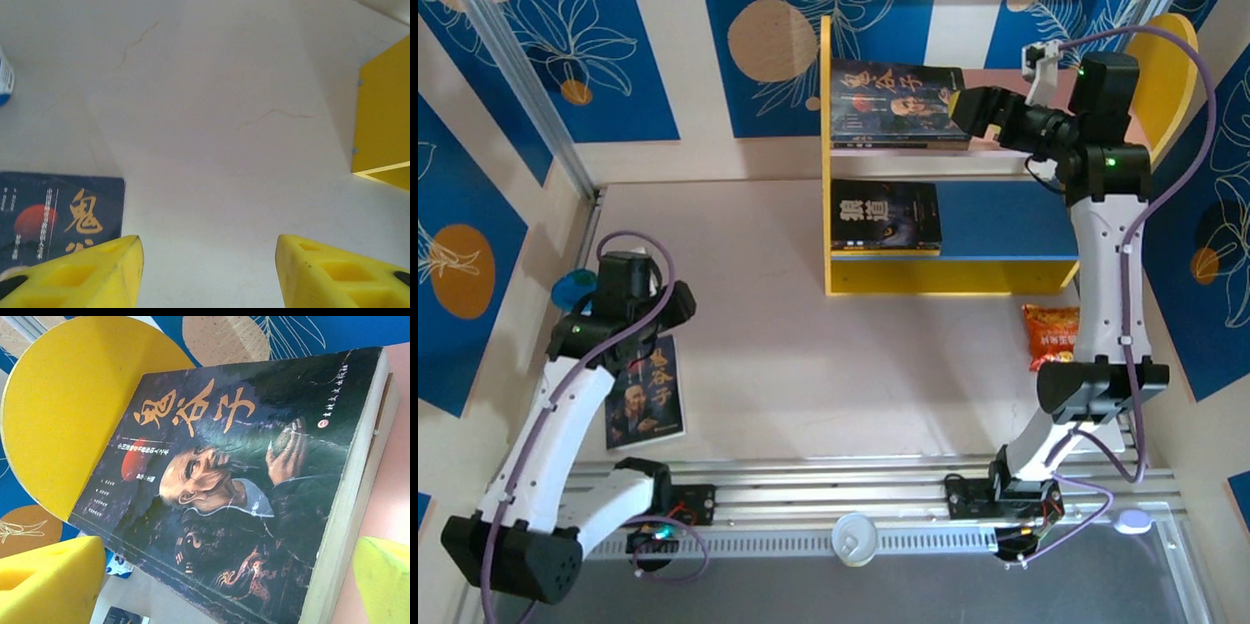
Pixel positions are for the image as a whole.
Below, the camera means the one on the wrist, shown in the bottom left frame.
Relative to the jaws, the side-to-side position of the shelved bearded-man book near (242, 484) is 0.7 cm to the right.
In this image, the depth of the shelved bearded-man book near (242, 484) is roughly 14.7 cm.
